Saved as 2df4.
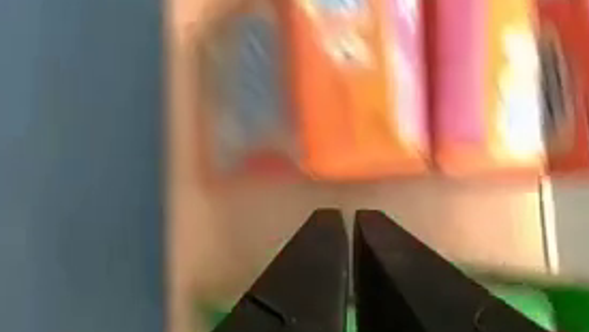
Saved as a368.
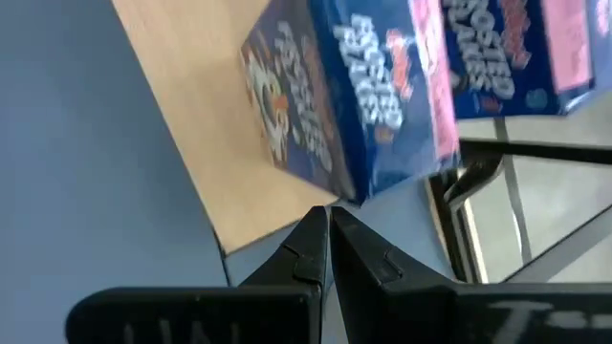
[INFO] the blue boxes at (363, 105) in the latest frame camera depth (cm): 8.6
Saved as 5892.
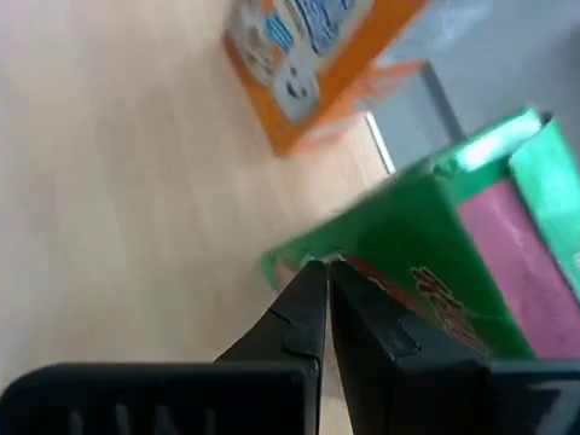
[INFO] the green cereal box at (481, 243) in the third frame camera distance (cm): 7.3
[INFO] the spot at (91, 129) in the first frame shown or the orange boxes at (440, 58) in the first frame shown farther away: spot at (91, 129) in the first frame shown
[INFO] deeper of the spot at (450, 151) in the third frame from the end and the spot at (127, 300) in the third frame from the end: spot at (127, 300) in the third frame from the end
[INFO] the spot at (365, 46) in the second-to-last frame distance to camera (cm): 8.4
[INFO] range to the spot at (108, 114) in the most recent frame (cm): 17.4
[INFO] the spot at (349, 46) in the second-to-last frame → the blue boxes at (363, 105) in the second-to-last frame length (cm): 1.6
